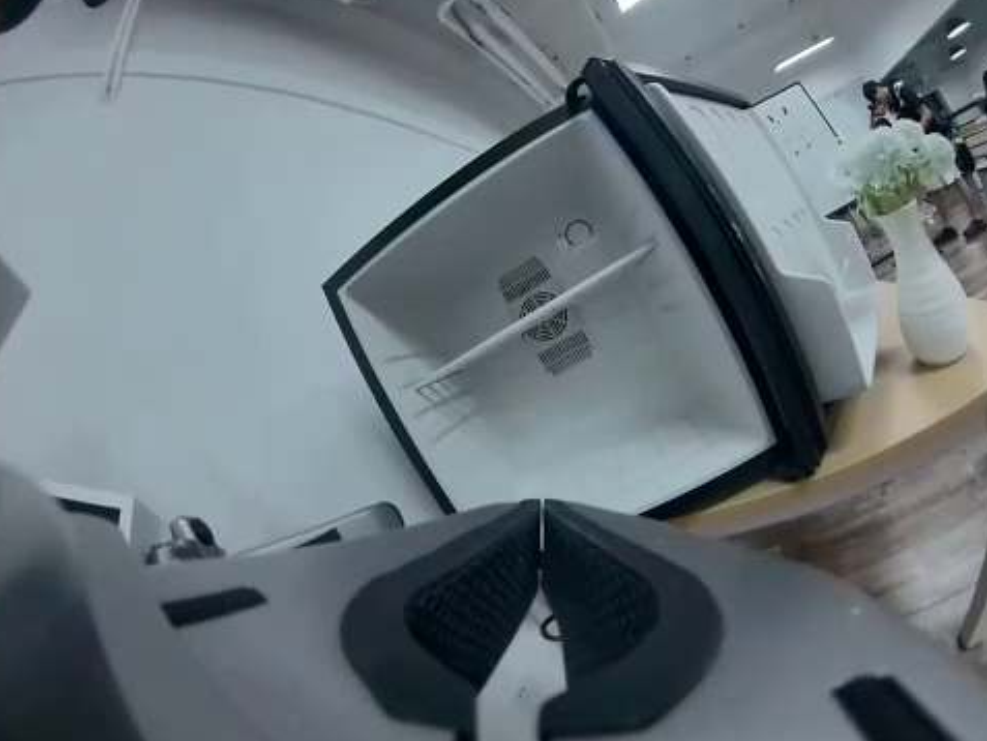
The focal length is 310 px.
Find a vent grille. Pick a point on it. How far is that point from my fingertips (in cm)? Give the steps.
Where the fingertips would meet: pixel (523, 497), depth ≈ 10.7 cm
Vent grille: pixel (574, 348), depth ≈ 53.3 cm
Forward = object depth - fingertip depth = 53.3 - 10.7 = 42.6 cm
Right of the fingertips ≈ 6.1 cm
Down from the fingertips ≈ -5.6 cm
Distance = √(forward² + right² + down²) = √(42.6² + 6.1² + (-5.6)²) = 43.4 cm
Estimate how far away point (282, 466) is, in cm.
41.5
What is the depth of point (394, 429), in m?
0.372
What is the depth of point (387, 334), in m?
0.412
